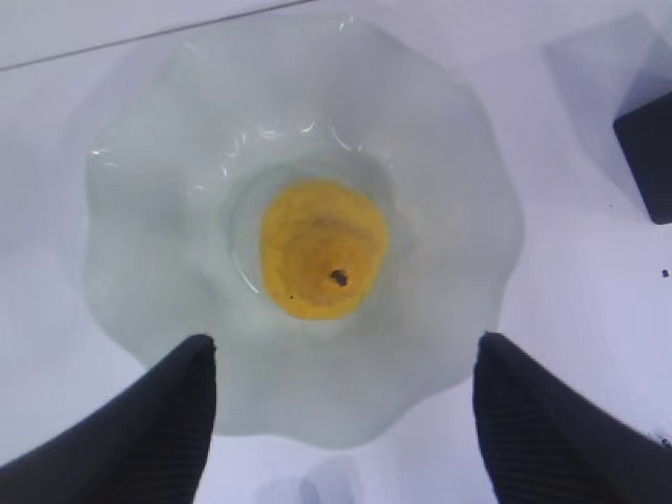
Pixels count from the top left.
What's the length of the vector from pixel (347, 299) to the yellow pear located at (324, 263)?
A: 0.011 m B: 0.025 m
B

Please report the distance between the lens and the yellow pear located at (324, 263).
A: 0.474 m B: 0.182 m C: 0.763 m D: 0.294 m
D

Is distance camera to the green plate located at (147, 209) smaller than 0.4 m?
A: Yes B: No
A

If I'm looking through this camera, how far away is the black pen holder located at (650, 159)?
A: 0.128 m B: 0.197 m C: 0.304 m
C

Depth to pixel (624, 488), please.
A: 0.045 m B: 0.064 m
B

